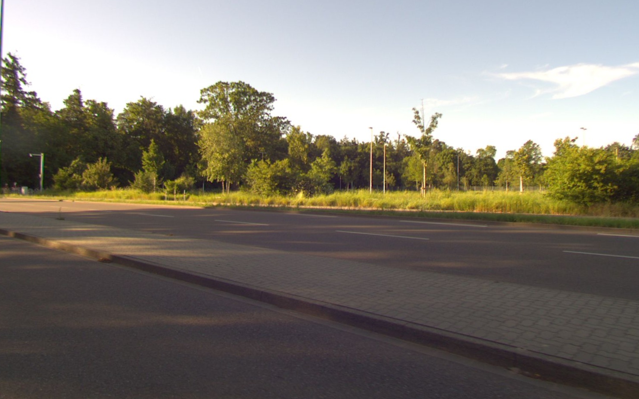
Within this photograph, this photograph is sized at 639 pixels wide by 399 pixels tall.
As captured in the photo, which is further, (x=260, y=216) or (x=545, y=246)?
(x=260, y=216)

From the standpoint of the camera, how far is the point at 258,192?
3159 cm

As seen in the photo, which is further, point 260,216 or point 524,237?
point 260,216

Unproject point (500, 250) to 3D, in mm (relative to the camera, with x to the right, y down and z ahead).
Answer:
(3653, 983, 8724)

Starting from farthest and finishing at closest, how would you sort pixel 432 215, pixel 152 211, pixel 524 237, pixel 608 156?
pixel 152 211, pixel 608 156, pixel 432 215, pixel 524 237

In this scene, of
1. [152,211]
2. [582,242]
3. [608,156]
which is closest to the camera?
[582,242]

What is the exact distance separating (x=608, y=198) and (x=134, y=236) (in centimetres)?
1865

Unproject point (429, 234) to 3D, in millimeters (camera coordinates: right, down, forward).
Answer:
(2836, 865, 11186)

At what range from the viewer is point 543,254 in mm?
8126

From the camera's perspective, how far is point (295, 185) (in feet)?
101

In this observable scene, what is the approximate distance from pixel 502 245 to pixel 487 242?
0.51 meters

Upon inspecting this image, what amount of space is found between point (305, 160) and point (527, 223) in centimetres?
2137

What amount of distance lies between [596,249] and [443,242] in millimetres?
2901

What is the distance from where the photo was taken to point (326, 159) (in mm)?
55599

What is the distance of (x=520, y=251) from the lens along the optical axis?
831 centimetres

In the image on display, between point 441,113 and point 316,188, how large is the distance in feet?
33.1

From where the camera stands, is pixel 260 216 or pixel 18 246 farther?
pixel 260 216

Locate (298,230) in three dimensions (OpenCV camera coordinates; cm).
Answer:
(-62, 89, 1255)

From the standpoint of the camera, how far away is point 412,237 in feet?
34.5

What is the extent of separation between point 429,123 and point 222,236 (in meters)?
17.2

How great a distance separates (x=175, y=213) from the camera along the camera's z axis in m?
20.7

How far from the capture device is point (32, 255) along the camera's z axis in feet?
29.0

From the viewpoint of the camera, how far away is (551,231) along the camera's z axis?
446 inches
